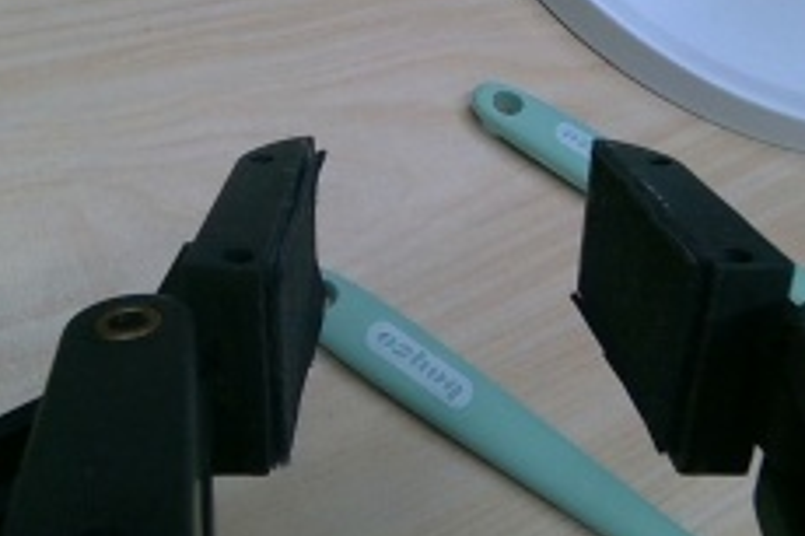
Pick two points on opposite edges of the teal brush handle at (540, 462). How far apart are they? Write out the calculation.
True size ≈ 1.2 cm
Opposite edges: (524, 486), (561, 435)
Size in pixels = √((561 − 524)² + (486 − 435)²) = 63 px
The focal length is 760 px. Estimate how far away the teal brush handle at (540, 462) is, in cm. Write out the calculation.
Depth = focal length × true size / size in pixels = 760 × 1.2 / 63 = 14.5 cm
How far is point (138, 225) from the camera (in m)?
0.16
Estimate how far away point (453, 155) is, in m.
0.19
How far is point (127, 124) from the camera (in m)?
0.17
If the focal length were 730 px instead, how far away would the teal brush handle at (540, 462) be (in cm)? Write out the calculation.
Depth = focal length × true size / size in pixels = 730 × 1.2 / 63 = 13.9 cm
